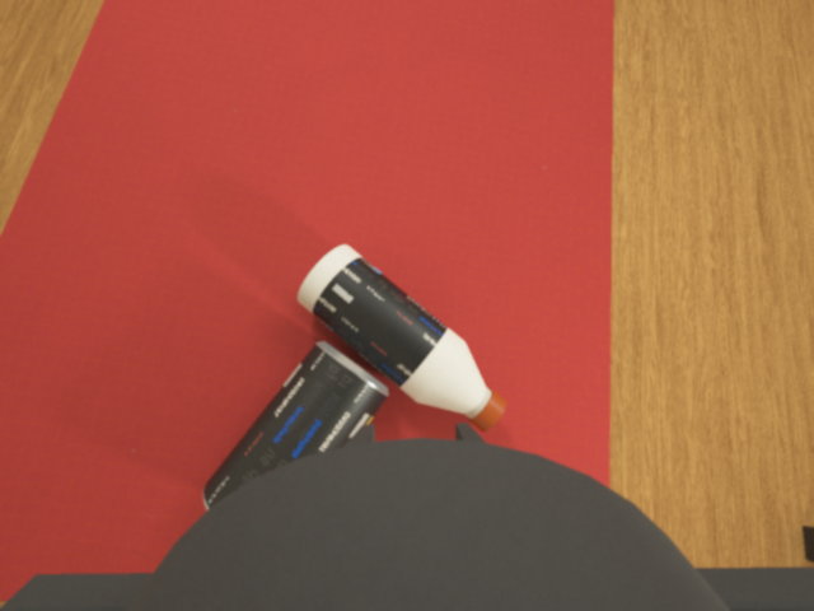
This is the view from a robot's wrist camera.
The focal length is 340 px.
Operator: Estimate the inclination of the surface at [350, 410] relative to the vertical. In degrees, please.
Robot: 59°
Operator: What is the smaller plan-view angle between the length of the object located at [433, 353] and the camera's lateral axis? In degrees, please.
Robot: 39°
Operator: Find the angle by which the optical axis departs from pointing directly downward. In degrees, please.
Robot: 13°
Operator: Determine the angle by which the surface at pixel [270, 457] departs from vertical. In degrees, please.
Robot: 79°
